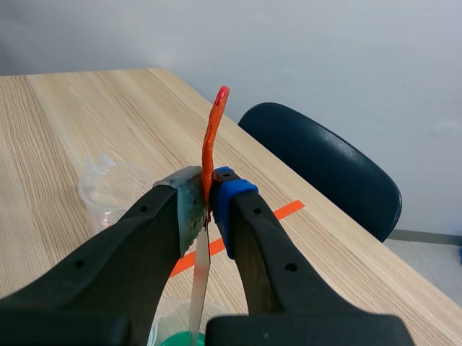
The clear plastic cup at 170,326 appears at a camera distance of 33.4 cm.
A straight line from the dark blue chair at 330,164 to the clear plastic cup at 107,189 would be 45.5 cm long.
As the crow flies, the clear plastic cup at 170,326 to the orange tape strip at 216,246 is 13.1 cm.
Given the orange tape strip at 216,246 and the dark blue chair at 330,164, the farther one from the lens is the dark blue chair.
